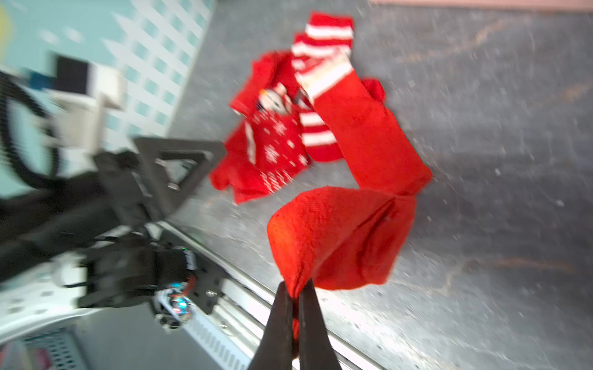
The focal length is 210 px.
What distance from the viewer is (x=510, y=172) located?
227mm

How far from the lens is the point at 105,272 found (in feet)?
0.870

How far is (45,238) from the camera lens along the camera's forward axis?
16.0 cm

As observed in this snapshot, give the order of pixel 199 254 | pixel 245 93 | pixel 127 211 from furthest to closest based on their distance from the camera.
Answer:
pixel 245 93, pixel 199 254, pixel 127 211

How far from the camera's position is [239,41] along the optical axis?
48.9cm

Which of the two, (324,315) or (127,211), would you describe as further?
(324,315)

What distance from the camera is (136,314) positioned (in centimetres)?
42.8

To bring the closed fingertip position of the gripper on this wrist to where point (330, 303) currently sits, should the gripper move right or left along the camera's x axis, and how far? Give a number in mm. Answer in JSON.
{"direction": "right", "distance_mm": 51}

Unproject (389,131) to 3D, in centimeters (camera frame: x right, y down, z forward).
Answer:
(13.6, -6.2, 28.7)

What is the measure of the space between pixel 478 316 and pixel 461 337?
0.088ft

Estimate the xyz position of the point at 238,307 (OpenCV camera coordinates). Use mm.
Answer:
(-85, 194, 334)

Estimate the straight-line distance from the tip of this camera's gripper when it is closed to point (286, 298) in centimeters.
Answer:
1.2

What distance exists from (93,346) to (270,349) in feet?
2.184

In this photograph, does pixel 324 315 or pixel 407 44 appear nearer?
pixel 324 315

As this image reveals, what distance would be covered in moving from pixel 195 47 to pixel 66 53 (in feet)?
0.987

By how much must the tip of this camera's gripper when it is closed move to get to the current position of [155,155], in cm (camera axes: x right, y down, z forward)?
(-11.7, -7.0, 8.3)

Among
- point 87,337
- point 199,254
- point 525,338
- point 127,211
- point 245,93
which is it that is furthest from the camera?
point 87,337

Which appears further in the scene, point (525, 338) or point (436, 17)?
point (436, 17)

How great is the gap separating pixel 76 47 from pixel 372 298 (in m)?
0.691

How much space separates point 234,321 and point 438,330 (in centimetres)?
27.7

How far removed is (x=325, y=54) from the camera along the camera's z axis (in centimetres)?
34.9

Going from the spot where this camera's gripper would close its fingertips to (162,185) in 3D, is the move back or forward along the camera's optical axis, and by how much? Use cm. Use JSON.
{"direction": "forward", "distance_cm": 7.9}

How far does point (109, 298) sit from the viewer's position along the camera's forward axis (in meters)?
0.260

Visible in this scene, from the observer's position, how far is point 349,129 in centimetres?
30.6

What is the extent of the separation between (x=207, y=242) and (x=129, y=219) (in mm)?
236

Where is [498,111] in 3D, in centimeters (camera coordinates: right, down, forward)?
(24.4, -7.5, 24.4)

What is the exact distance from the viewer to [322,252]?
109 mm
